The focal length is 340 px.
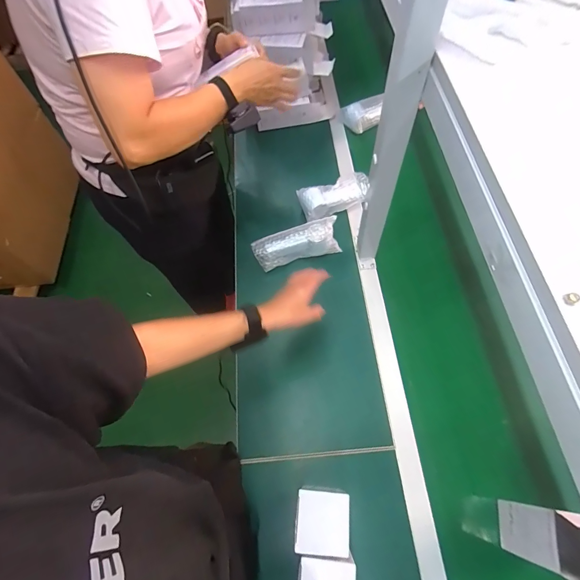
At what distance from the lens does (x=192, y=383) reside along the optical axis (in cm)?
74.4

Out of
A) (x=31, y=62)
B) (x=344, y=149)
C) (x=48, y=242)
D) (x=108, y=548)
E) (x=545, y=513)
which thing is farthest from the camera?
(x=48, y=242)

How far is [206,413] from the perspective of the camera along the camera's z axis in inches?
29.43

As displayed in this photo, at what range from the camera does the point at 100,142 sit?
0.66 meters

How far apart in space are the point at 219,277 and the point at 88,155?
0.49 meters

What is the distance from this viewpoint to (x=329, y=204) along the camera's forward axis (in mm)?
869

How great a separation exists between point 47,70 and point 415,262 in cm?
79.9

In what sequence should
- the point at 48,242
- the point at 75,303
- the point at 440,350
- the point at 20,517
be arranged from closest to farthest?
the point at 20,517
the point at 75,303
the point at 440,350
the point at 48,242

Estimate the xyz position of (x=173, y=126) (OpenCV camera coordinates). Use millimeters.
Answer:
(-184, -259, 543)

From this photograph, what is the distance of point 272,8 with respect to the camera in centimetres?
89.6

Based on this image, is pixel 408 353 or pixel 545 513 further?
pixel 408 353

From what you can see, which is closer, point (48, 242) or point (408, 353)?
point (408, 353)

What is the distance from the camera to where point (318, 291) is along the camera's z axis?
804 millimetres

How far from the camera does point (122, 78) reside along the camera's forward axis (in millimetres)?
484

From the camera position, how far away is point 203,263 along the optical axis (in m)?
1.05

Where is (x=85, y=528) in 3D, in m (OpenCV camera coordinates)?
(-0.140, 0.164, 0.237)

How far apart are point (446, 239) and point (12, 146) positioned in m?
1.75

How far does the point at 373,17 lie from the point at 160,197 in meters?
1.70

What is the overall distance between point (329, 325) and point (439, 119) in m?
0.45

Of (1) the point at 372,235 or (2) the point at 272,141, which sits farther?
(2) the point at 272,141

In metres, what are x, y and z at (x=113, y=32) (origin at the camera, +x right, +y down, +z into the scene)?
(-0.226, -0.331, 0.442)

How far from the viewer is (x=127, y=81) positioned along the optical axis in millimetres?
487

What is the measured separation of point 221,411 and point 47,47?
28.24 inches
